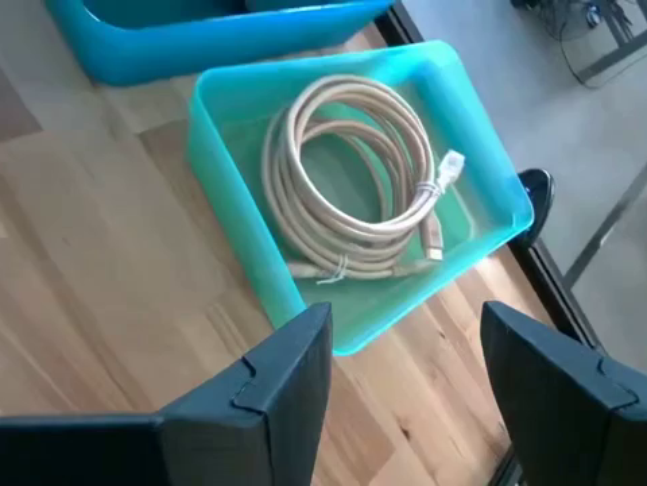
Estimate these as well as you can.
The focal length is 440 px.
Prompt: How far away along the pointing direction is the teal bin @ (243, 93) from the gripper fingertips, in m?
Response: The teal bin @ (243, 93): 0.216 m.

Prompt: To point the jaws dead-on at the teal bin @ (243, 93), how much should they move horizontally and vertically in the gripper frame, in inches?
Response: It's 3.9 in to the left and 1.8 in up in the gripper's frame.

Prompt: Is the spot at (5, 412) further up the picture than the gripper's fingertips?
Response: No.

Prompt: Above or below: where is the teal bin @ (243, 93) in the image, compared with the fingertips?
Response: The teal bin @ (243, 93) appears above the fingertips in the image.

